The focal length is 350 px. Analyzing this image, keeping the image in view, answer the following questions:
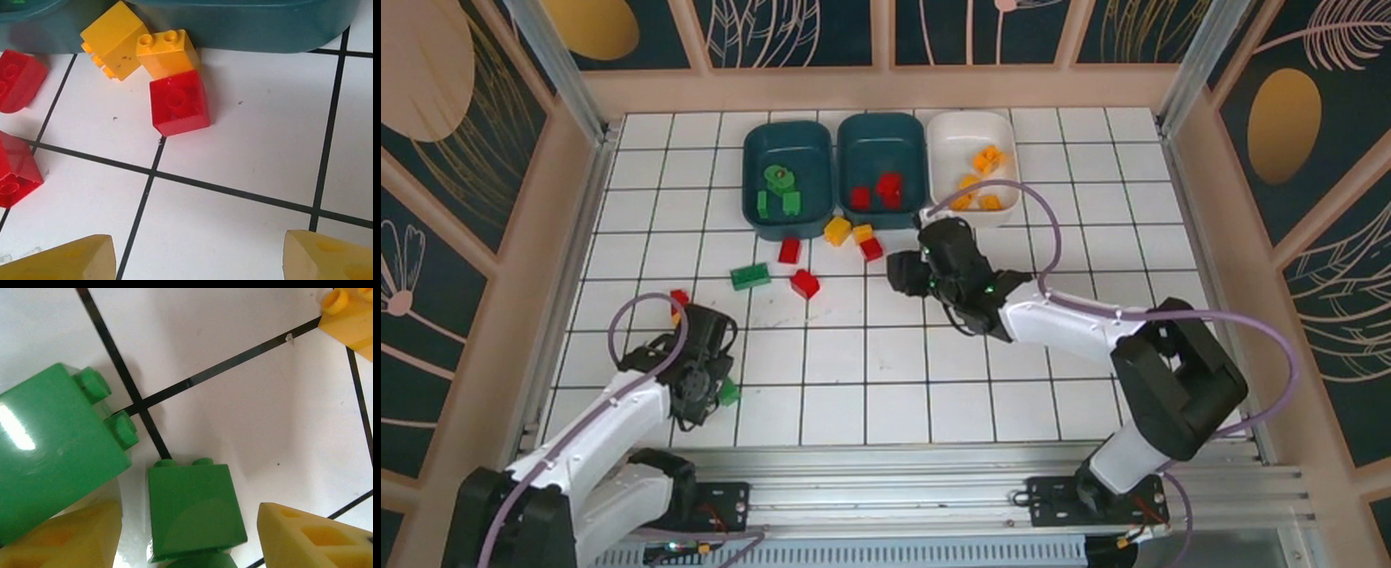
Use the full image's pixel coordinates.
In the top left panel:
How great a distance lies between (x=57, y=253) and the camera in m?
0.079

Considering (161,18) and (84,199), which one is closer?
(161,18)

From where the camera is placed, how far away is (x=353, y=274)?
70 millimetres

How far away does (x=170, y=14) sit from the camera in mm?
199

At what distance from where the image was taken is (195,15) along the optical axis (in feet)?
0.629

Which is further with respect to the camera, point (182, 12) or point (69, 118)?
point (69, 118)

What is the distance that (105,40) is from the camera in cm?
23.3

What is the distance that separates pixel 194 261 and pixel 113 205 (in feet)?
0.207

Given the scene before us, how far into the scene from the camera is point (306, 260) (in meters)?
0.076

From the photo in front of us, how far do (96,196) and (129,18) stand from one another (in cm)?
12.1

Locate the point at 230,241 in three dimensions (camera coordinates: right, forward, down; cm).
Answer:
(2.4, 19.6, 5.6)

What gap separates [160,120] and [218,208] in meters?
0.062

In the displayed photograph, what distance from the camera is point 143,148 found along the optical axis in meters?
0.232

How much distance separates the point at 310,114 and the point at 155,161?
0.100m

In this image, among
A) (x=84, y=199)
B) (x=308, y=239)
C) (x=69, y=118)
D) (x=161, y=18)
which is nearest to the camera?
(x=308, y=239)

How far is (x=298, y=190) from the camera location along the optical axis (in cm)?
19.3

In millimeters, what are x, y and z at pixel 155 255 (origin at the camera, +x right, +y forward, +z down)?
(-18, 205, 67)
